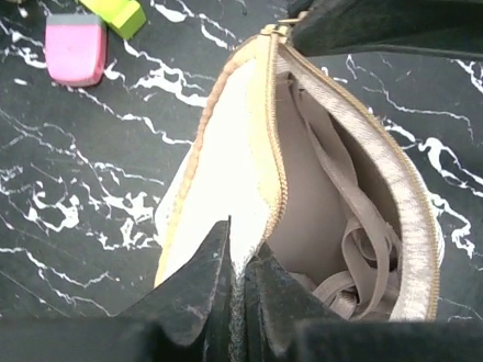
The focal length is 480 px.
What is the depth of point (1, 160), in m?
0.371
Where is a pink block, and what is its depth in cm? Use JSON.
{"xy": [74, 42], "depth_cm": 36.2}
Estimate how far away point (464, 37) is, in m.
0.148
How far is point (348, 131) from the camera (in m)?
0.158
